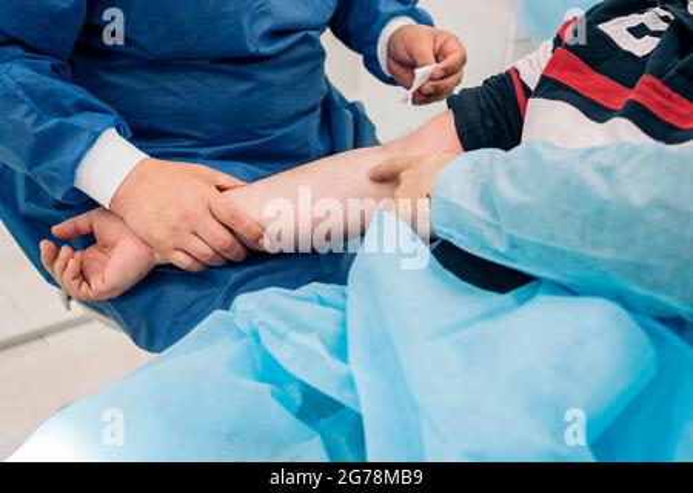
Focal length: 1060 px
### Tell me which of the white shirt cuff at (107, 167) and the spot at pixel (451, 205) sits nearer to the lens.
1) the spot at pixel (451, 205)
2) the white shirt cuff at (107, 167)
1)

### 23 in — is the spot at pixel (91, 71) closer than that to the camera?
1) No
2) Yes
1)

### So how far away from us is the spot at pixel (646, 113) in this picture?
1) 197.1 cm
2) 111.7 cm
2)

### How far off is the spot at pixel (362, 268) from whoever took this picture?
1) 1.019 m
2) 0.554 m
1)

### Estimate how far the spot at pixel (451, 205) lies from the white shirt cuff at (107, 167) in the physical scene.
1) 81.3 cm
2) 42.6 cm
2)

